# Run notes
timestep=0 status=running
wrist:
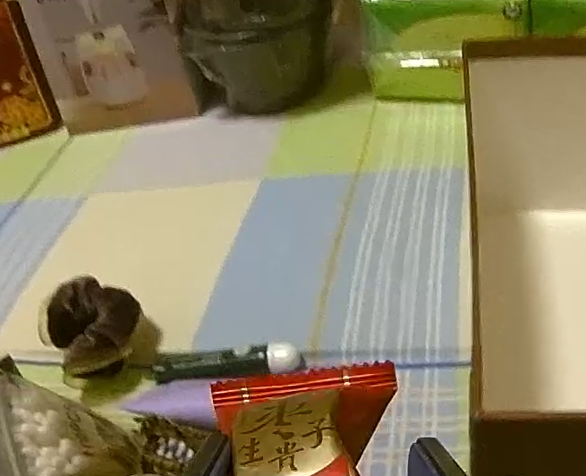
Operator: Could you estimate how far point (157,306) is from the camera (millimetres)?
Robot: Approx. 405 mm
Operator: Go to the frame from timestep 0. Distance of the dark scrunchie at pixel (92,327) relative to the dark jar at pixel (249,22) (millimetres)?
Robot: Approx. 273 mm
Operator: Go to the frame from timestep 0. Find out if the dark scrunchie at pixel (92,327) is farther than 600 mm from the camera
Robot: No
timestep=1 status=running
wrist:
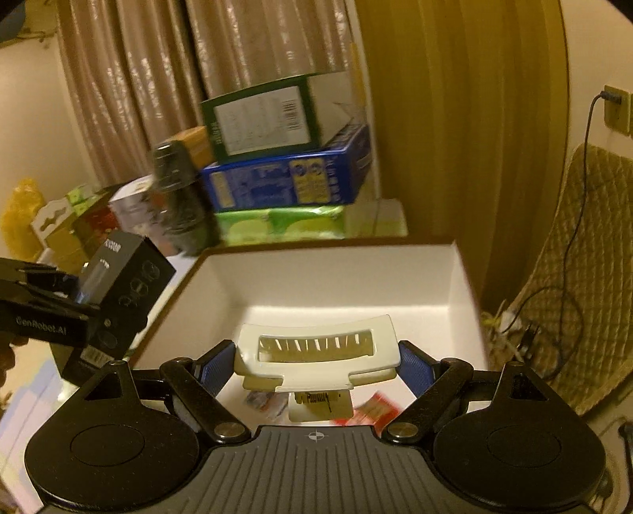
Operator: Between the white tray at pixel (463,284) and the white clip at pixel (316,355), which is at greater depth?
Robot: The white tray
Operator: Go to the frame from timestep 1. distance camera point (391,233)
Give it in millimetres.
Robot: Approx. 560 mm
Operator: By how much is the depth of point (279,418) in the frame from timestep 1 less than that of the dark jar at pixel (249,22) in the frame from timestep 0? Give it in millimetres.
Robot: 212 mm
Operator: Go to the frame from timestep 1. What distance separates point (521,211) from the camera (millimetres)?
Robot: Approx. 631 mm
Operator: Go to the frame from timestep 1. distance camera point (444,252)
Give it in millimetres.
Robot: Approx. 334 mm
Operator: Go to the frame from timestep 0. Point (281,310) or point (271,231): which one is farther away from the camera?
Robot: Point (271,231)
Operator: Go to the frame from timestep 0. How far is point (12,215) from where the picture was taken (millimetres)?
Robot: Approx. 530 mm
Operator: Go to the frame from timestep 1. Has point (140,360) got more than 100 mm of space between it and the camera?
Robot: Yes
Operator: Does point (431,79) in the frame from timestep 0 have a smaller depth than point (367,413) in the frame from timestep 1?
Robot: No
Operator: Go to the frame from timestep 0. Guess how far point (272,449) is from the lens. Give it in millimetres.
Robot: Approx. 133 mm
